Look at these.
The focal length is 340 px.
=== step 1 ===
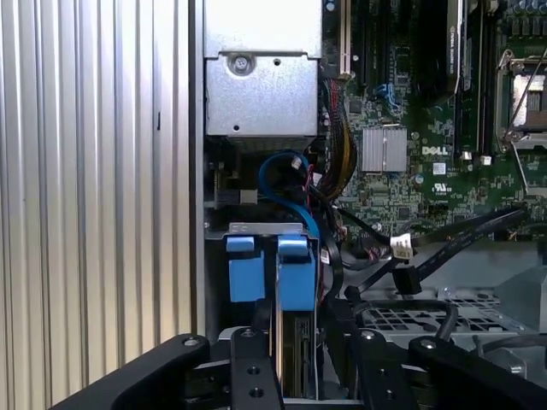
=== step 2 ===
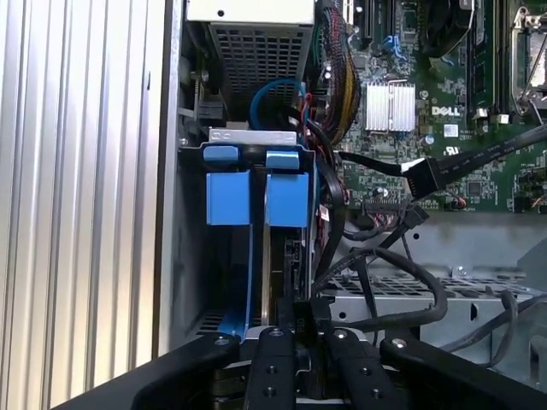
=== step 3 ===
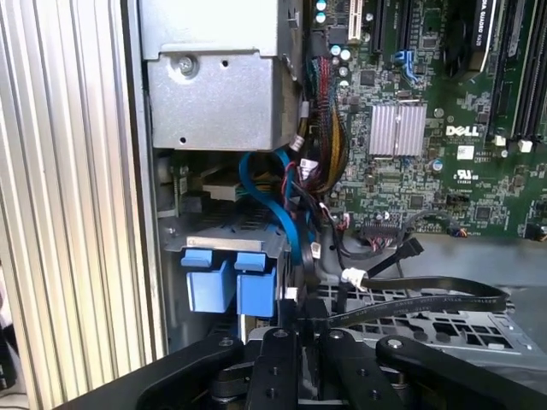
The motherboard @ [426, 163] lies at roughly 11.5 inches from the camera.
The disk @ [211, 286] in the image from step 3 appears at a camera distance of 7.8 inches.
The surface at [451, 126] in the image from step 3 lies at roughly 11.1 inches from the camera.
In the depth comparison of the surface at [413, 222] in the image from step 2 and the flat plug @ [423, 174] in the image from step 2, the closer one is the flat plug @ [423, 174] in the image from step 2.
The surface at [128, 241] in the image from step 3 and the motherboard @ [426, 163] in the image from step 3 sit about 12.5 inches from each other.
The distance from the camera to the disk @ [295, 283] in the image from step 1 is 8.0 inches.
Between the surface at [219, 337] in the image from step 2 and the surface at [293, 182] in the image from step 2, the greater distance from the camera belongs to the surface at [293, 182] in the image from step 2.
